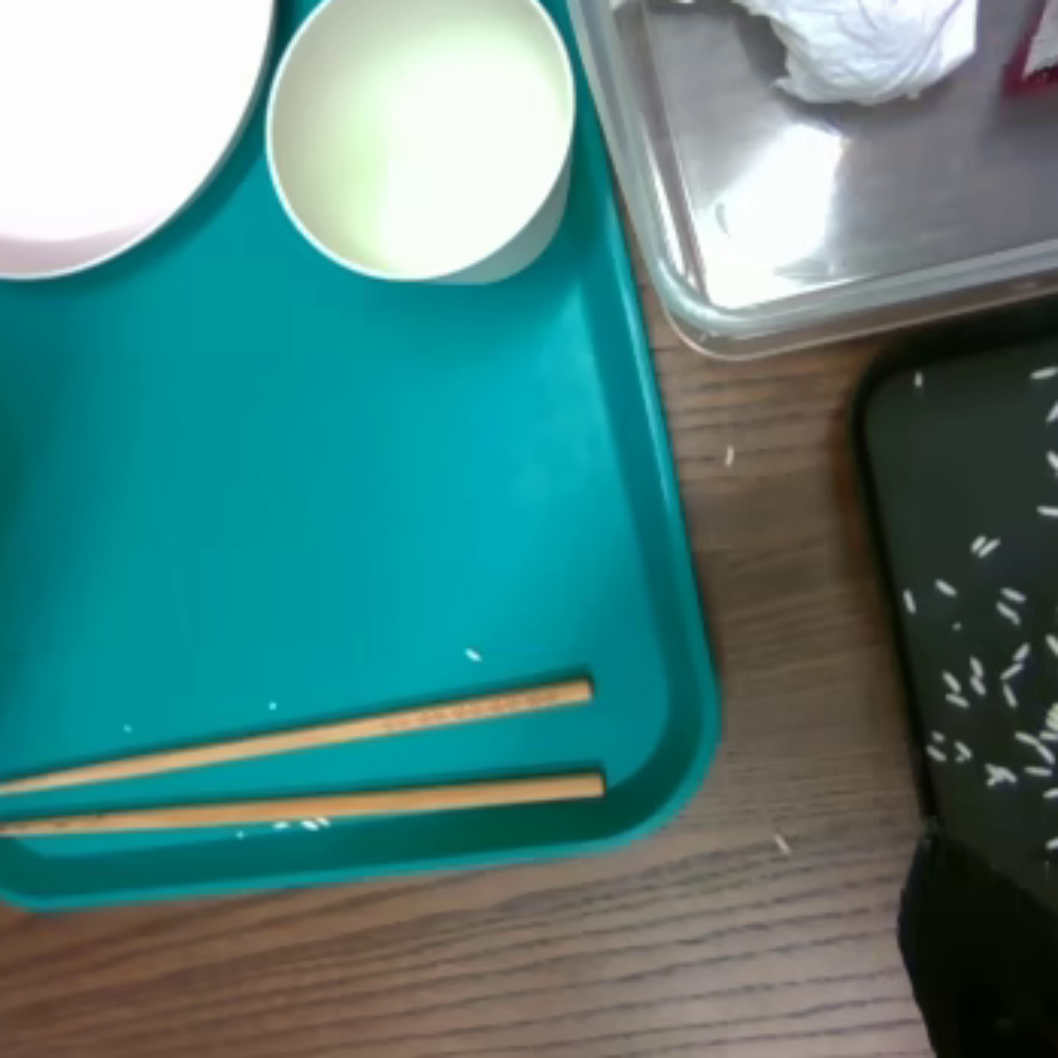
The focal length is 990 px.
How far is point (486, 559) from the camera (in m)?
0.328
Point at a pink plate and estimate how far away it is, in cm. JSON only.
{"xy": [34, 89], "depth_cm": 35.5}
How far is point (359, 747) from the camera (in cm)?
34.6
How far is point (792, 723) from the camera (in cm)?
30.9
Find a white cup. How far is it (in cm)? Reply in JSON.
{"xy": [425, 98], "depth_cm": 24.1}
